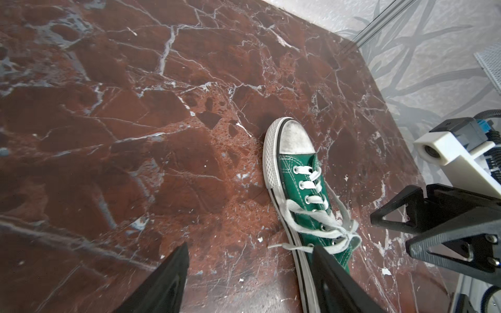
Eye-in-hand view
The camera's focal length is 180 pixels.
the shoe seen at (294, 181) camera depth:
0.208 m
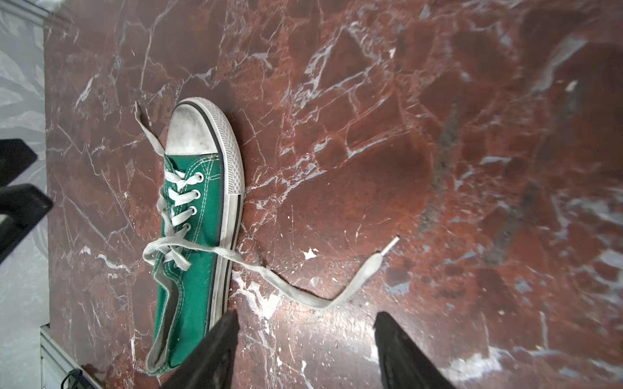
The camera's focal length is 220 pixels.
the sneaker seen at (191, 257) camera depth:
0.225 m
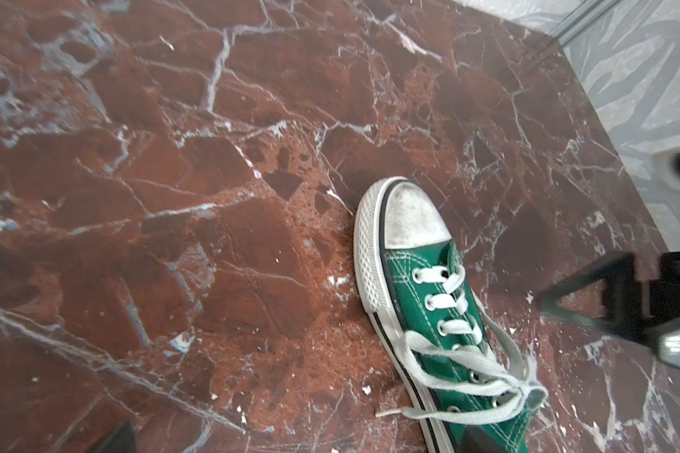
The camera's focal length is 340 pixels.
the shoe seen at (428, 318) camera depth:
0.222 m
